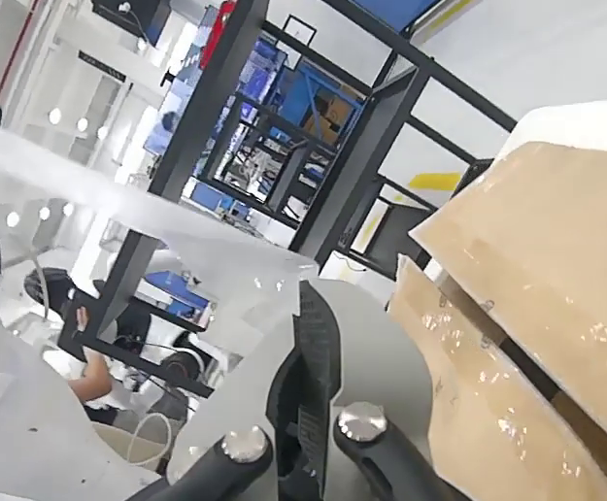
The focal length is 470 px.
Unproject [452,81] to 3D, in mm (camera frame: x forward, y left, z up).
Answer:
(908, -282, 314)

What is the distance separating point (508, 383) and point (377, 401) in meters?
0.177

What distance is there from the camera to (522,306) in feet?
0.817

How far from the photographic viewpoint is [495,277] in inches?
11.22

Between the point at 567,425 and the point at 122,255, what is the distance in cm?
86.2

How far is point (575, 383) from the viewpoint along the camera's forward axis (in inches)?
7.51

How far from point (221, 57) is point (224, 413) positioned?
0.868 m

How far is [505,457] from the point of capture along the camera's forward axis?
219mm

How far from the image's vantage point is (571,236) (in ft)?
0.850

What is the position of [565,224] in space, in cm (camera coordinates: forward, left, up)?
(27.1, -15.4, 1.3)

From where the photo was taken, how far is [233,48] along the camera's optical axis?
89.2 cm

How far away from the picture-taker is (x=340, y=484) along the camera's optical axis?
3.34 inches

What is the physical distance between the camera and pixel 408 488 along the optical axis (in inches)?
2.78

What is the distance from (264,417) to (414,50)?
910 millimetres

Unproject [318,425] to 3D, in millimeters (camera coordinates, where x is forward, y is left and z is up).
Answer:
(103, -3, -40)

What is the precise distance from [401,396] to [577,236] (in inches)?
8.28

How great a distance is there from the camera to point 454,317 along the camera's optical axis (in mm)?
314
